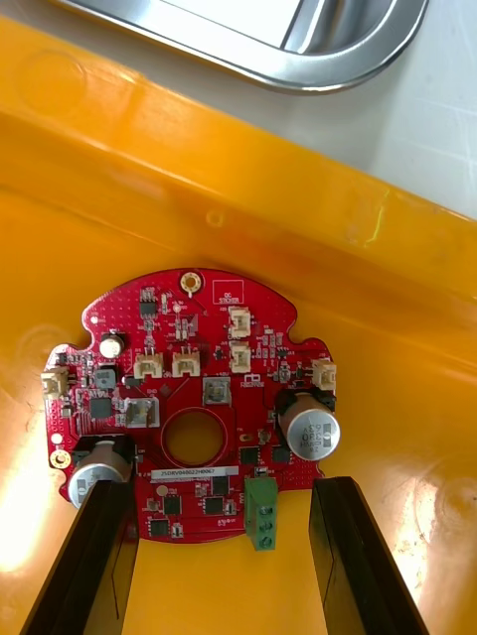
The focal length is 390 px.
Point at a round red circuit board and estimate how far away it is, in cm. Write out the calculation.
Pixel: (189, 398)
Endpoints: (43, 392), (336, 419)
Span in pixels = √((336 − 43)² + (419 − 392)²) = 294 px
Physical span ≈ 8.5 cm
Distance from the camera = focal length × physical span ÷ span in pixels = 390 × 8.5 ÷ 294 = 11.3 cm
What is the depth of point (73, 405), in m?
0.120
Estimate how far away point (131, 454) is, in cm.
12.0
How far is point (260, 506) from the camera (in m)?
0.115
